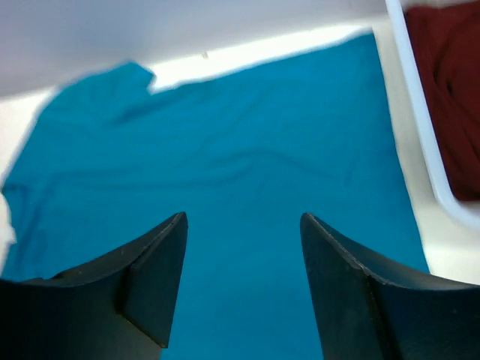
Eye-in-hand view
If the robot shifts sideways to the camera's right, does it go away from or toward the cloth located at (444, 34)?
toward
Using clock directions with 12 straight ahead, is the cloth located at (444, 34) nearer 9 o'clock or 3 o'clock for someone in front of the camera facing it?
9 o'clock
